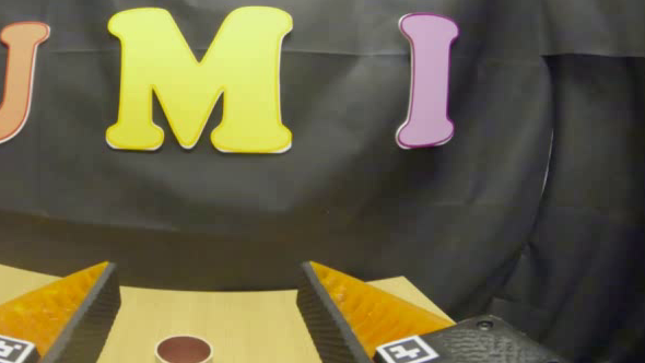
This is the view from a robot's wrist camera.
Prompt: So how far is the surface at (384, 218) from the surface at (253, 271), in metres?
Response: 0.319m

Prompt: Between the surface at (384, 218) and the surface at (32, 207), what's closest to the camera?
Response: The surface at (32, 207)

Prompt: Can you estimate how far the surface at (225, 187) is from the surface at (242, 292), in metres?
Response: 0.291m

Prompt: camera to the surface at (242, 292) distance pls
Measure in metres.
Response: 0.751m

Prompt: The surface at (261, 209) and the surface at (362, 249): which of them is farther from the lens?
Response: The surface at (362, 249)

Prompt: Please determine how far apart the surface at (32, 207) and the surface at (261, 209) are. Measure in metres.
Response: 0.490m

Prompt: Please report the distance between the lens and the surface at (253, 271). Measure in metres.
Response: 0.749m

